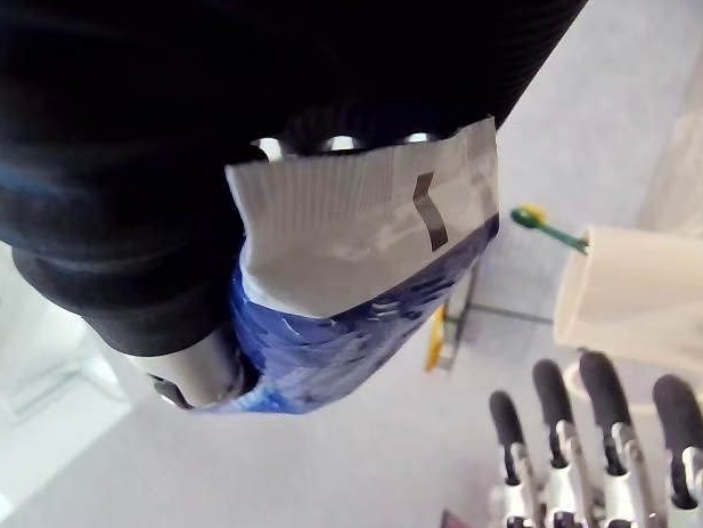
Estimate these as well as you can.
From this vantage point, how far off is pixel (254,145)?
49 millimeters
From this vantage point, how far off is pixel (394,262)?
61 millimeters
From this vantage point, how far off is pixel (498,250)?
568 millimeters
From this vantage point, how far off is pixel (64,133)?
35 millimeters
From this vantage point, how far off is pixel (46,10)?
29 millimeters
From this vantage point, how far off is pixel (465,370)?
725 millimeters
